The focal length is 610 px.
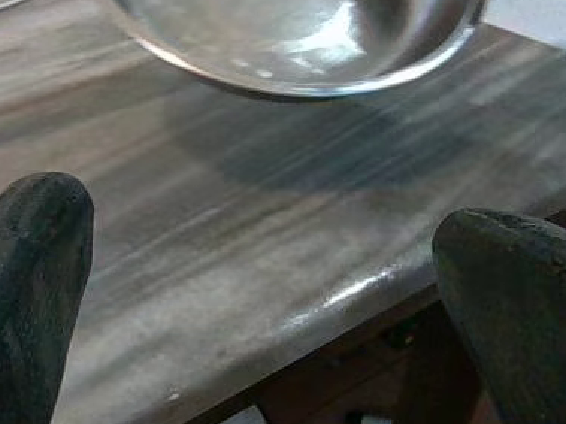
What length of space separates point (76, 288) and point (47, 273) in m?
0.019

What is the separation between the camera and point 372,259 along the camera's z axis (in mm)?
205

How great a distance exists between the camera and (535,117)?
0.287 metres

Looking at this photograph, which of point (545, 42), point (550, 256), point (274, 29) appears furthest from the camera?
point (545, 42)

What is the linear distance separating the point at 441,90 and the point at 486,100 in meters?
0.021

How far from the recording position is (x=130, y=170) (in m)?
0.239

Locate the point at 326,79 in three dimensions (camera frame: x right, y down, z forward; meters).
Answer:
(0.017, -0.054, 0.245)

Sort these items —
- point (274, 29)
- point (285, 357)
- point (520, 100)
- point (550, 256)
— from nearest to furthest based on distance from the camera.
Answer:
point (550, 256), point (285, 357), point (274, 29), point (520, 100)

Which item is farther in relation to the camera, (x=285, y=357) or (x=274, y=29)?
(x=274, y=29)

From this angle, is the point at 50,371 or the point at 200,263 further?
the point at 200,263

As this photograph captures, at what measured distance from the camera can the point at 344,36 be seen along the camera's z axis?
0.853 feet

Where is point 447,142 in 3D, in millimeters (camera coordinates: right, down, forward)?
(70, -30, 265)

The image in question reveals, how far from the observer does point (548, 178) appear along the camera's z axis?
24.8cm

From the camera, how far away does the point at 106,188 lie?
0.750 ft

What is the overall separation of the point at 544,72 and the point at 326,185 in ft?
0.540

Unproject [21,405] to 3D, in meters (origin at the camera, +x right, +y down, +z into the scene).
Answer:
(-0.031, 0.023, 0.070)

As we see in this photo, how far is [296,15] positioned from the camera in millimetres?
260

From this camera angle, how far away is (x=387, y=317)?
0.204 metres

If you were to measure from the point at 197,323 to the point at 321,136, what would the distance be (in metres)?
0.114

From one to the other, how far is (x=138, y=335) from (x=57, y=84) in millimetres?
177

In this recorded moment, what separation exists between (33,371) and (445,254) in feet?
0.222

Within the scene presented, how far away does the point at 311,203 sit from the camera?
22.7 centimetres
